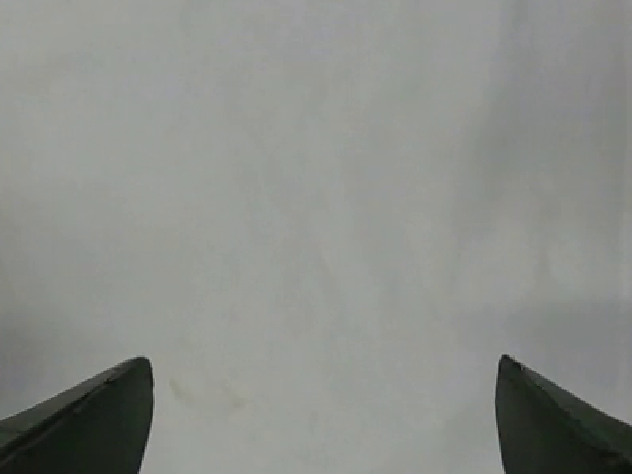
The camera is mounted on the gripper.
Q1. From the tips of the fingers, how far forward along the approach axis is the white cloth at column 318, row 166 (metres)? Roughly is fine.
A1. about 0.15 m

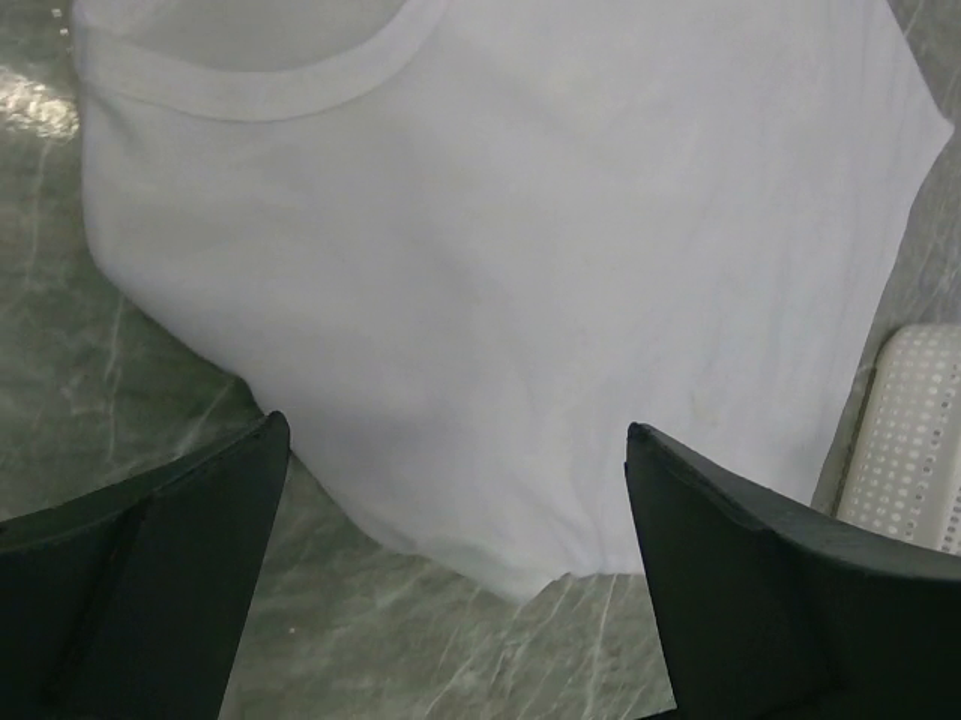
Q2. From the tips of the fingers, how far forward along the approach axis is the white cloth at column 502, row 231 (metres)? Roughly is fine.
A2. about 0.13 m

